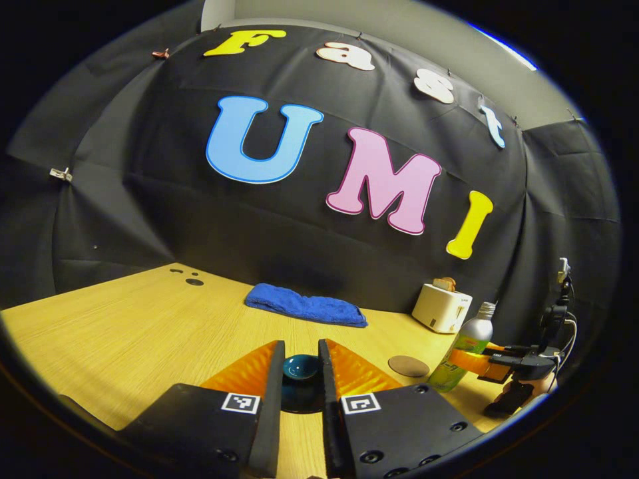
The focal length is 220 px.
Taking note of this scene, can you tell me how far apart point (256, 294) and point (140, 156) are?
2.211ft

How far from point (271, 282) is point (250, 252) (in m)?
0.14

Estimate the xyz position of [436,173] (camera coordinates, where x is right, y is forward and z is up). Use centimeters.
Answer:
(46.2, 71.6, 29.2)

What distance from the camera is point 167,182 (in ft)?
1.82

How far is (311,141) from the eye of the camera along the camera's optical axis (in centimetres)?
63.1

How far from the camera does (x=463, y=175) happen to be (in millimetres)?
734

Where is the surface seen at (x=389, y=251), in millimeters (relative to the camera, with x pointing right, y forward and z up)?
(249, 744, -46)

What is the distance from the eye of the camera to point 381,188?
0.69m

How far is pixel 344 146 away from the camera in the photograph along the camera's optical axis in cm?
65.1

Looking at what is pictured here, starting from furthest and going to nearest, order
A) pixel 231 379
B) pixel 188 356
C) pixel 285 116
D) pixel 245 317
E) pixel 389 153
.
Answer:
pixel 389 153, pixel 285 116, pixel 245 317, pixel 188 356, pixel 231 379

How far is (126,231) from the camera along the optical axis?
0.51 metres

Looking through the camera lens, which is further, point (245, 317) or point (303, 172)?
point (303, 172)

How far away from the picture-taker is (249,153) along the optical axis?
596mm

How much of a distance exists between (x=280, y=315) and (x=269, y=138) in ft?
1.96

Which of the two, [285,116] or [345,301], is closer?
[285,116]

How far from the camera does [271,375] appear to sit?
0.267 feet

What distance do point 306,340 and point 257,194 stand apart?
49.3cm

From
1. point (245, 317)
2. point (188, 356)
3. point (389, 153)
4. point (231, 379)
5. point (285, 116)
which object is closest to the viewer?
point (231, 379)

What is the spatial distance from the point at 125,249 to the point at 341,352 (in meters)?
0.80

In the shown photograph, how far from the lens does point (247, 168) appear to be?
603 millimetres

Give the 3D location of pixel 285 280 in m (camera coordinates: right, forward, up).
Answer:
(-0.113, 0.710, -0.157)

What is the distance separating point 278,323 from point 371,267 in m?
0.41

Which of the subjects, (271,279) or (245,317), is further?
(271,279)
